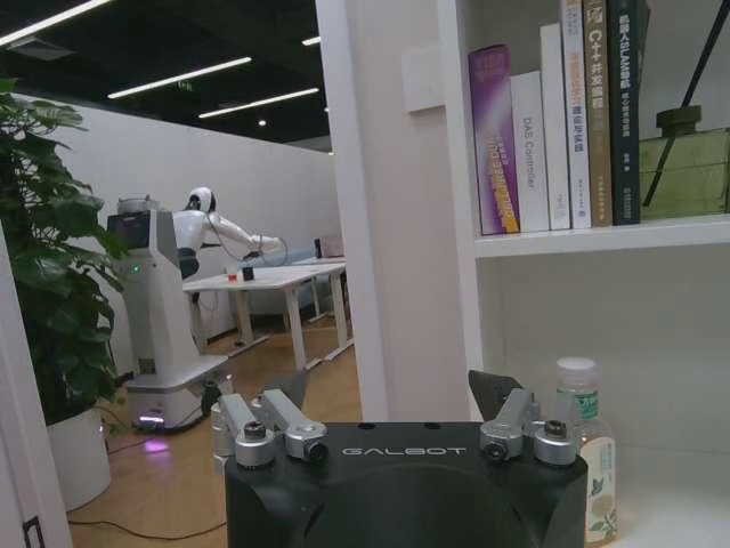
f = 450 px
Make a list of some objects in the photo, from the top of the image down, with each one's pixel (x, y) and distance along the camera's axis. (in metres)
1. black book: [627, 21]; 0.427 m
2. white book: [572, 22]; 0.443 m
3. white book: [551, 50]; 0.454 m
4. purple book: [488, 67]; 0.484 m
5. white book: [526, 91]; 0.473 m
6. brown book: [602, 145]; 0.451 m
7. green glass bottle: [695, 179]; 0.477 m
8. green potted plant: [61, 255]; 1.729 m
9. white table: [288, 279]; 3.338 m
10. plastic beverage bottle: [577, 377]; 0.469 m
11. white humanoid robot: [173, 385]; 2.508 m

